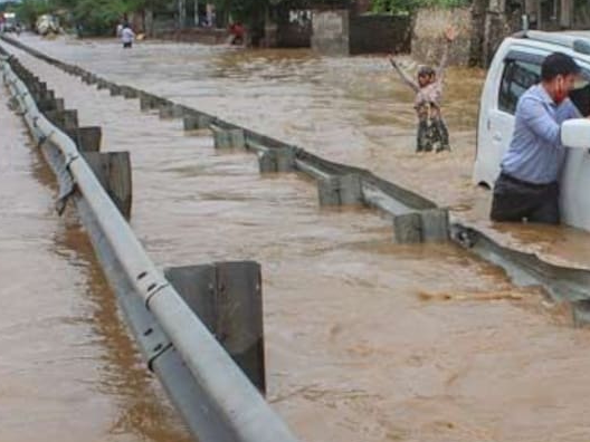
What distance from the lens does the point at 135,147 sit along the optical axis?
17860 mm

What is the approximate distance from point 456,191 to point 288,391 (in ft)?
22.7

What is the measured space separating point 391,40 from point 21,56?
1549 centimetres

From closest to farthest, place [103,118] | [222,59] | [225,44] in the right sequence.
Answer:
1. [103,118]
2. [222,59]
3. [225,44]

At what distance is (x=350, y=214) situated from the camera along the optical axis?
11416 millimetres

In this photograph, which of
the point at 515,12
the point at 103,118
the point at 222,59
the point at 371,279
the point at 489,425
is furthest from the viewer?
the point at 222,59

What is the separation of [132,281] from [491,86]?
5985 mm

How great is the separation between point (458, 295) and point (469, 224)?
1.72m

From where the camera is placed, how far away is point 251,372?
17.3 ft

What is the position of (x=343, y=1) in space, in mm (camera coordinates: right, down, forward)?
(2198, -9906, 58170)

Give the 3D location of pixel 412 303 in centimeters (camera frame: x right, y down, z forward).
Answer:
(72, 51, 789)

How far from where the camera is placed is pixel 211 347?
13.1 ft

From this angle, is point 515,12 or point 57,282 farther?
point 515,12

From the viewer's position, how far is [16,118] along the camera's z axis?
2281 centimetres

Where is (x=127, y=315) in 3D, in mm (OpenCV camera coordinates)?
(-674, 385, 5342)

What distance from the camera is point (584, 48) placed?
30.7 ft

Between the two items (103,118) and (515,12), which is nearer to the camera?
(103,118)

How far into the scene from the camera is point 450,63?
128 ft

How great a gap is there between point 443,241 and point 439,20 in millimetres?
33875

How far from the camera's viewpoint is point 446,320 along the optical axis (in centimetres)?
739

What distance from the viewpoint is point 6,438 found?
551cm

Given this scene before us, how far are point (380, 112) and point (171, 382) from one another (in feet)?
63.2

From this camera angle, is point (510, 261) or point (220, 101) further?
point (220, 101)
